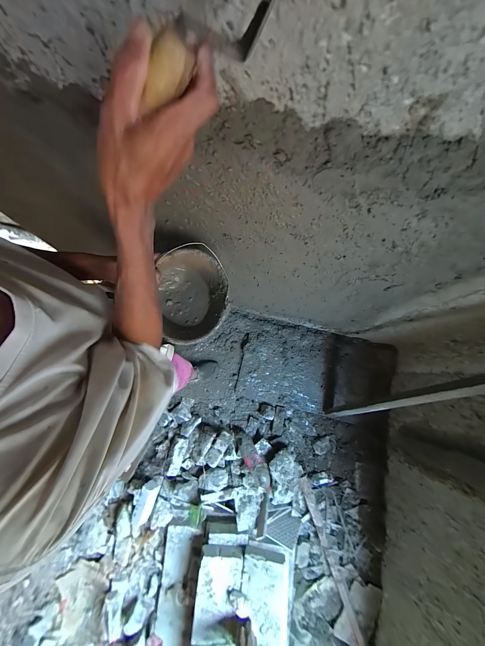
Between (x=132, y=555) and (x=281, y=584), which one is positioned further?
(x=132, y=555)

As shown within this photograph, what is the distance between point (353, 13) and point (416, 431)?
1491mm

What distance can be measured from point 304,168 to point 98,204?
0.623 m

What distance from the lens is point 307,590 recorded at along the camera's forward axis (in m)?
1.230

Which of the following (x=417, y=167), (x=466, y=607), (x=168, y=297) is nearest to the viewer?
(x=417, y=167)

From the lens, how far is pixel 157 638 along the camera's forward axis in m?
1.162

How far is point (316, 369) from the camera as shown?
4.734 ft

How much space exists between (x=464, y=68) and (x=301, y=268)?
481 millimetres

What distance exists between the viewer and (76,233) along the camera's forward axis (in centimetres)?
75.9

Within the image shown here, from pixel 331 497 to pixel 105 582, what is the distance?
1.358 meters

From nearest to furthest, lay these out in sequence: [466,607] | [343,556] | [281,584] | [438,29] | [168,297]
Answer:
[438,29] → [168,297] → [466,607] → [281,584] → [343,556]

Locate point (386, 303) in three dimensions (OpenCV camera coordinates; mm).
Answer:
(533, -73, 816)

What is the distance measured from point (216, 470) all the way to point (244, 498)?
8.31 inches

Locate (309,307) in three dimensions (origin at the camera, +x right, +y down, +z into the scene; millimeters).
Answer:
(311, -73, 1019)

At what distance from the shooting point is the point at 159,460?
133.5 cm

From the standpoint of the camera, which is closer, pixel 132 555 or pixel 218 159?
pixel 218 159

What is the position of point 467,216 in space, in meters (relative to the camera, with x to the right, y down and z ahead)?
(0.412, -0.196, 0.403)

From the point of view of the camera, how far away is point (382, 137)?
32.9 centimetres

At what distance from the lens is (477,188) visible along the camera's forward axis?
0.356 metres

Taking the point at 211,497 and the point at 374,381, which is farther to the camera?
the point at 374,381

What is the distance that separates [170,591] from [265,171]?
1928mm

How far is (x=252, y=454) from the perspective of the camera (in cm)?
125.9

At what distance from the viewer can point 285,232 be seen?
1.824 feet
